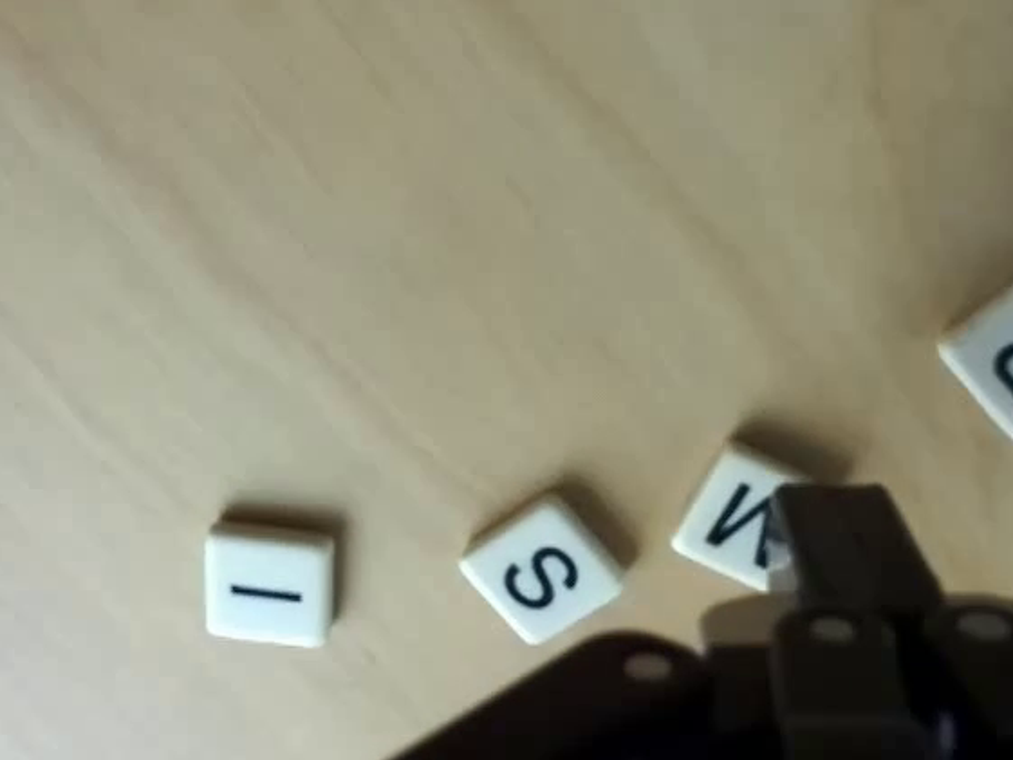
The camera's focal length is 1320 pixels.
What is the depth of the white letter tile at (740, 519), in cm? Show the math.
True size: about 1.9 cm
Edge pixels: (716, 572), (770, 456)
Size in pixels = sqrt((770 - 716)^2 + (572 - 456)^2) = 128 px
Distance from the camera = focal length * true size / size in pixels = 1320 * 1.9 / 128 = 19.6 cm
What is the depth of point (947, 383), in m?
0.183
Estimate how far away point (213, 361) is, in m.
0.187
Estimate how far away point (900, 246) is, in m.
0.174
